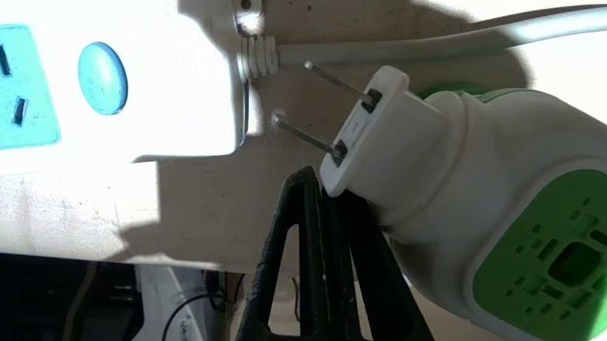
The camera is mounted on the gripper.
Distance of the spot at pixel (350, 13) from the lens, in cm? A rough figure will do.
16 cm

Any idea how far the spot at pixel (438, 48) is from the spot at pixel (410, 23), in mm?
13 mm

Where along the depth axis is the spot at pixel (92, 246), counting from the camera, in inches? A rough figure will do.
8 in

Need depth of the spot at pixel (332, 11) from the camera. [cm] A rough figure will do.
16 cm

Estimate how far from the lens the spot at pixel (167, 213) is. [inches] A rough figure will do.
8 in

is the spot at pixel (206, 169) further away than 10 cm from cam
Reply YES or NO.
YES

